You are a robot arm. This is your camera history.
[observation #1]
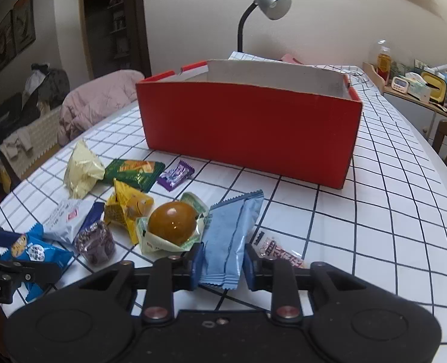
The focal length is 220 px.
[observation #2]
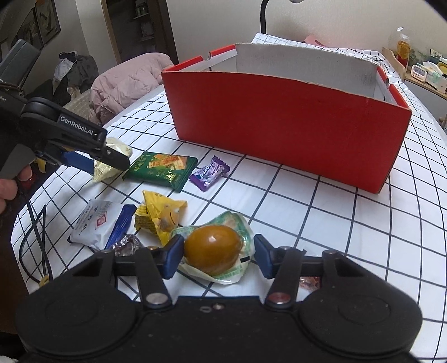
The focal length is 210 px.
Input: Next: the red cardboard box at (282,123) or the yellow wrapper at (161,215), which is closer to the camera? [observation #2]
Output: That would be the yellow wrapper.
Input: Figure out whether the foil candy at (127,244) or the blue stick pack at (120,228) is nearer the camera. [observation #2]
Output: The foil candy is nearer.
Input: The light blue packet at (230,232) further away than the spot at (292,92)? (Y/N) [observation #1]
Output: N
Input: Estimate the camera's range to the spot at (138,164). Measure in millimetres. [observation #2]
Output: The spot at (138,164) sits about 255 mm away.
